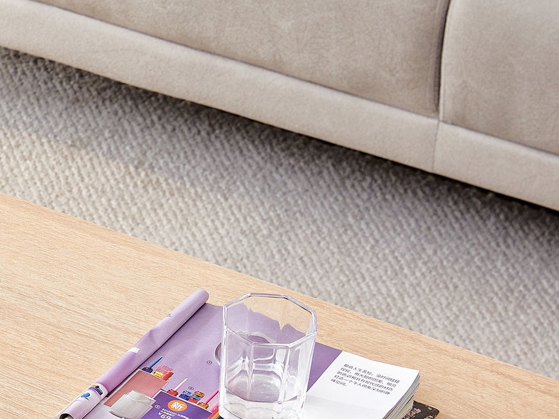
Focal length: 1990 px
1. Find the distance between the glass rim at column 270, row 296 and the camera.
155 centimeters
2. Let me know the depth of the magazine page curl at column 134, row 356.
154 centimeters
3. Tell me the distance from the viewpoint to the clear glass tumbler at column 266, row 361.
151 centimeters
